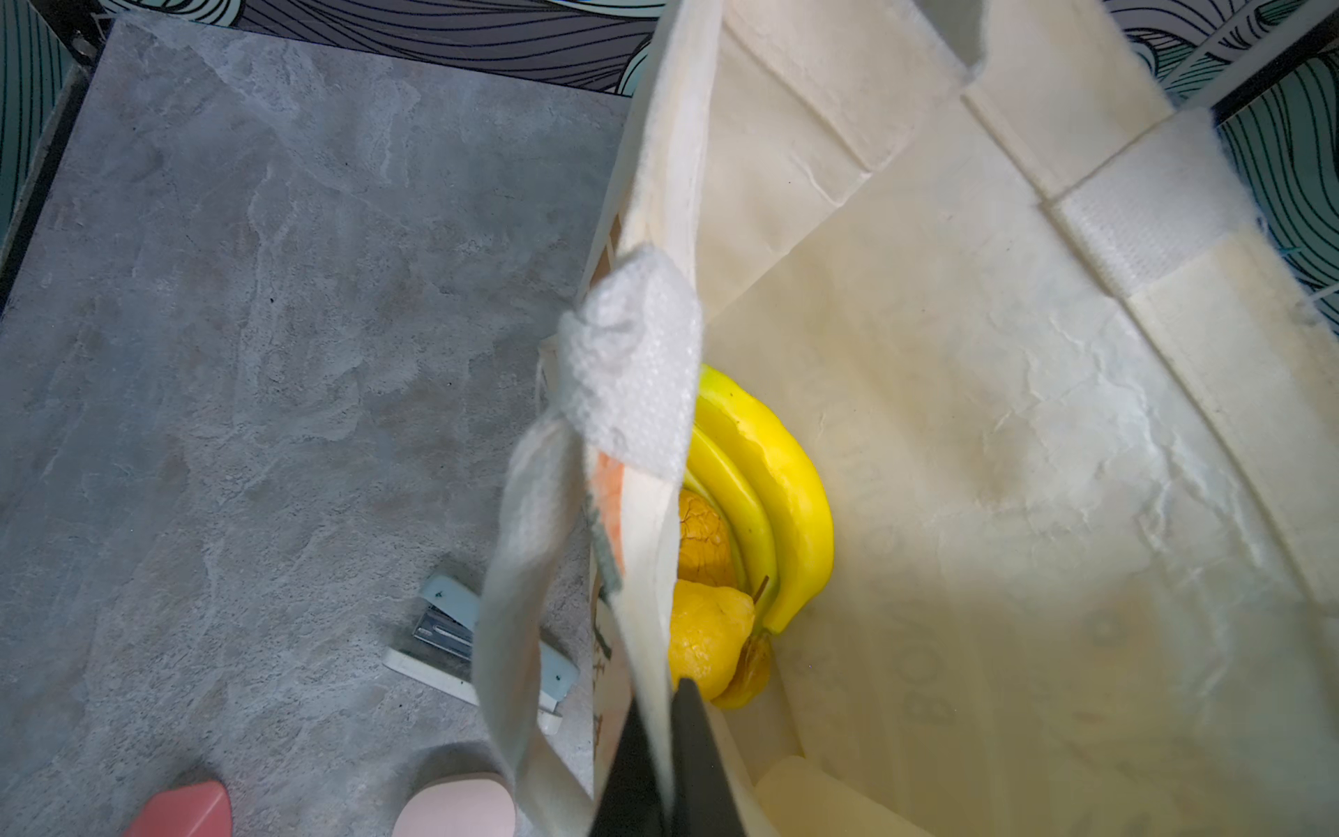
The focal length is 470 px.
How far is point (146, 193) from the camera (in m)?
0.334
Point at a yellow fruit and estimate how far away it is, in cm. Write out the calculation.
Pixel: (736, 420)
Edges: (737, 385), (807, 602)
Apparent size = sqrt((807 - 737)**2 + (602 - 385)**2) = 228 px
Real size ~ 12.7 cm
Depth = focal length * real size / apparent size = 470 * 12.7 / 228 = 26.2 cm
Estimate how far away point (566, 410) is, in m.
0.076
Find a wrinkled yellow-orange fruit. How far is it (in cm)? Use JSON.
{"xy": [750, 678], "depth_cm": 27.2}
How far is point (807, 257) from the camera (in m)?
0.201
